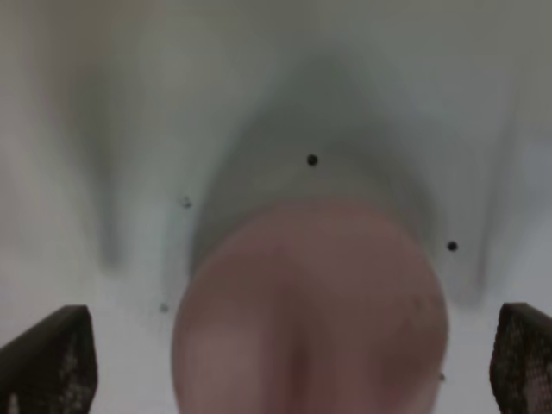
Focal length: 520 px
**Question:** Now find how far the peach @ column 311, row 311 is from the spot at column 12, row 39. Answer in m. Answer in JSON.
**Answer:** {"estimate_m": 0.094}

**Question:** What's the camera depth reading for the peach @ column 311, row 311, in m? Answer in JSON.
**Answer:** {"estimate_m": 0.115}

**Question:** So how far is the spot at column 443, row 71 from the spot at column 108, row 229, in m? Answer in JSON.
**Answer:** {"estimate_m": 0.094}

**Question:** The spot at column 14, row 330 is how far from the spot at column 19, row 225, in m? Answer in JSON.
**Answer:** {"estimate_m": 0.033}

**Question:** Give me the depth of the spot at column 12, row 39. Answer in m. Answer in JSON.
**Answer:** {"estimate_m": 0.125}

